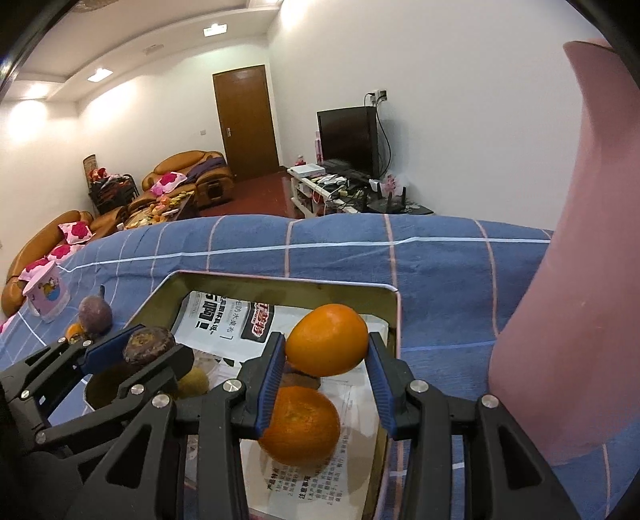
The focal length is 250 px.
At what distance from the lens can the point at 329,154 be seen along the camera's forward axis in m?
1.802

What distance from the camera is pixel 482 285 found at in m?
0.175

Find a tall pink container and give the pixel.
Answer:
(580, 240)

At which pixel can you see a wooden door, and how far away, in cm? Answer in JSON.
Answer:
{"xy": [246, 120], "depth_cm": 345.6}

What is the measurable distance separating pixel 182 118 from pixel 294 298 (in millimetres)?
4441

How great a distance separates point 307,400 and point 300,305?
92 mm

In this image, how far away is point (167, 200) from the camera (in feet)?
5.664

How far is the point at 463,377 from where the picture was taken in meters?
0.144

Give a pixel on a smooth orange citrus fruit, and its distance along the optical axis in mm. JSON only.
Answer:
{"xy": [327, 340], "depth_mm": 105}

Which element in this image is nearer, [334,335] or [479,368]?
[334,335]

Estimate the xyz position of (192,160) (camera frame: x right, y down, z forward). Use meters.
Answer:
(-2.013, -1.771, 3.112)

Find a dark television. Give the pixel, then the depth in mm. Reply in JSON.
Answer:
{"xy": [348, 136], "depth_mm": 1443}

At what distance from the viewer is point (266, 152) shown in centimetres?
391.3

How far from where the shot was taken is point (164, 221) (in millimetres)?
1550

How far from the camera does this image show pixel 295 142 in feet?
10.015

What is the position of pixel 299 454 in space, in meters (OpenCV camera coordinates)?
(-0.012, 0.087, 0.097)

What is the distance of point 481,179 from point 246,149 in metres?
3.956

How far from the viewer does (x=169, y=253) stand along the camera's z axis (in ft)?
0.813

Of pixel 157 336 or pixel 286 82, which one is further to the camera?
pixel 286 82

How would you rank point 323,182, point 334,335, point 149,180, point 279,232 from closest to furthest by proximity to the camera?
point 334,335 → point 279,232 → point 323,182 → point 149,180

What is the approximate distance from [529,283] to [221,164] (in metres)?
3.712
